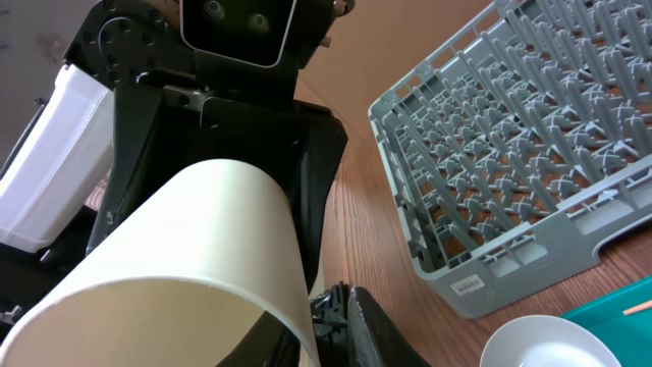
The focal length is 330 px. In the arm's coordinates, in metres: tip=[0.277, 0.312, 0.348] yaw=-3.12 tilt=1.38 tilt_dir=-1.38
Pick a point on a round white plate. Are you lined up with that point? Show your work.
Round white plate: pixel (540, 341)
Going straight down, the gripper lands at: (322, 303)
Gap right in the image ~ 0.001 m
Gap up in the image ~ 0.108 m (measured in the arm's xy plane; from this camera angle, the point appears below the landing spot)
Image right, in the arm's axes = (cos(yaw), sin(yaw)) = (cos(-3.12), sin(-3.12)) = (-1.000, -0.022)
Image up, in the arm's axes = (-sin(yaw), cos(yaw)) = (0.022, -1.000)
Move = gap right * image right + gap up * image up = 0.001 * (-1.000, -0.022) + 0.108 * (0.022, -1.000) = (0.001, -0.108) m
Target = tip + move = (0.277, 0.312) + (0.001, -0.108) = (0.278, 0.204) m
Distance to move = sqrt(0.001**2 + (-0.108)**2) = 0.108 m
Lined up (within 0.02 m)? 0.108 >= 0.02, so no
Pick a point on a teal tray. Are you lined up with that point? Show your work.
Teal tray: pixel (623, 331)
Going straight down, the gripper lands at: (322, 303)
Gap right in the image ~ 0.069 m
Gap up in the image ~ 0.103 m (measured in the arm's xy plane; from this camera angle, the point appears below the landing spot)
Image right, in the arm's axes = (cos(yaw), sin(yaw)) = (cos(-3.12), sin(-3.12)) = (-1.000, -0.022)
Image up, in the arm's axes = (-sin(yaw), cos(yaw)) = (0.022, -1.000)
Move = gap right * image right + gap up * image up = 0.069 * (-1.000, -0.022) + 0.103 * (0.022, -1.000) = (-0.067, -0.105) m
Target = tip + move = (0.277, 0.312) + (-0.067, -0.105) = (0.210, 0.207) m
Distance to move = sqrt((-0.067)**2 + (-0.105)**2) = 0.125 m
Lined up (within 0.02 m)? 0.125 >= 0.02, so no
